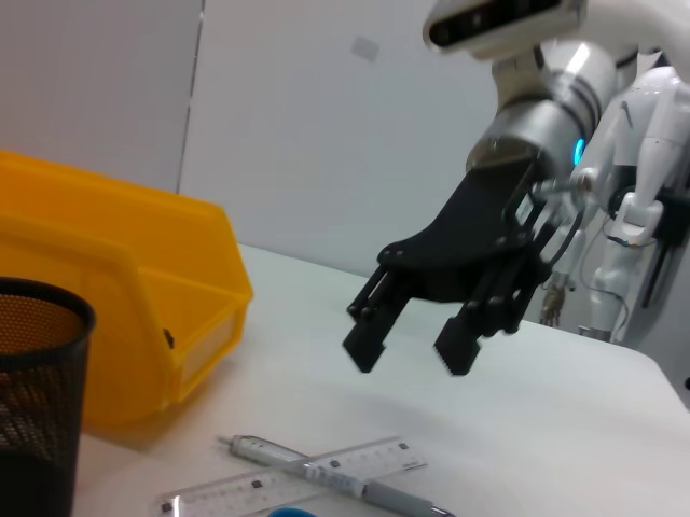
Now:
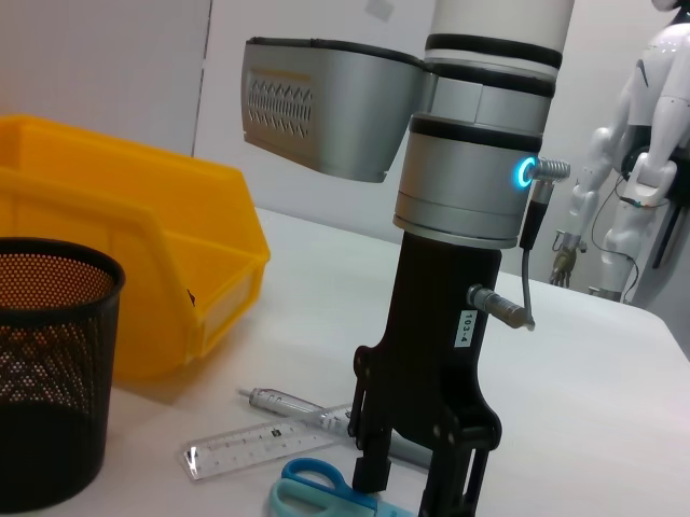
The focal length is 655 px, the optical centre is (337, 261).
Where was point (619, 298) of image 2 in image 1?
[609, 338]
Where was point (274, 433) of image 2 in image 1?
[254, 484]
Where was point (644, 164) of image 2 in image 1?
[630, 203]
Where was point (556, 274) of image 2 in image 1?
[546, 312]
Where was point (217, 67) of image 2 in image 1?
[204, 105]
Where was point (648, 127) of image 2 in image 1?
[633, 167]
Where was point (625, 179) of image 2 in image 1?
[612, 218]
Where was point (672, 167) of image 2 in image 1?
[658, 207]
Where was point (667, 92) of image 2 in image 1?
[652, 133]
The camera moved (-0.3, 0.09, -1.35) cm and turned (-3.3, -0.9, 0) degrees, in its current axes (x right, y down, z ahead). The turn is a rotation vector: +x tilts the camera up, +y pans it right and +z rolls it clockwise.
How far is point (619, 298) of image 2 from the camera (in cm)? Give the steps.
Match in image 1: (609, 338)
Lens distortion: small
With the camera's turn undone = (609, 338) rotated by (3.3, 0.9, 0) degrees = (620, 300)
Parallax in y = 300 - 298 = 2 px, too small to triangulate
Depth: about 178.0 cm
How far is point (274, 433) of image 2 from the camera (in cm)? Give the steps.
Match in image 1: (254, 484)
Lens distortion: small
With the camera's turn undone = (254, 484) rotated by (3.3, 0.9, 0) degrees = (266, 442)
Parallax in y = 442 - 433 = 9 px, too small to triangulate
Depth: about 39.0 cm
